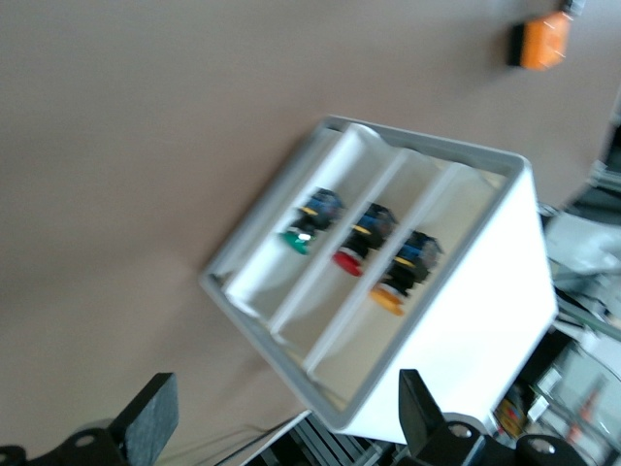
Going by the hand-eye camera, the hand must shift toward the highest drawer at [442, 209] up.
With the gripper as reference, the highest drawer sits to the right.
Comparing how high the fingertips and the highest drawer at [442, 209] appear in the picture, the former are lower.
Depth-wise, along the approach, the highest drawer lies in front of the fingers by 21.9 cm.
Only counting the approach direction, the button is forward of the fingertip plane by 18.8 cm.
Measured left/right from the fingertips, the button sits 8.2 cm to the right.
